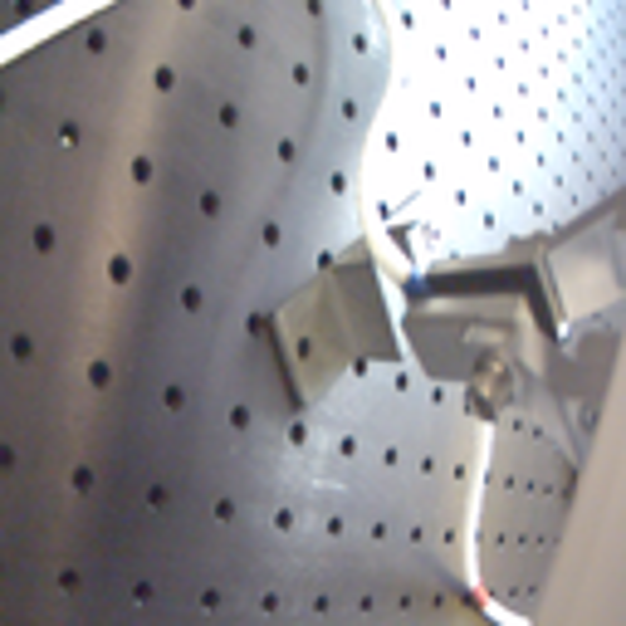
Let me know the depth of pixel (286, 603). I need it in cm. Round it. 18 centimetres
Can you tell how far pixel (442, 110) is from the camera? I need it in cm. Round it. 23 centimetres
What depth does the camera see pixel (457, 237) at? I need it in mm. 239 millimetres
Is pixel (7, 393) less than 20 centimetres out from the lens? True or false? True
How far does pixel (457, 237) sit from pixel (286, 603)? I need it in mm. 147 millimetres
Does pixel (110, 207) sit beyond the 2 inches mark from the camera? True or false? True
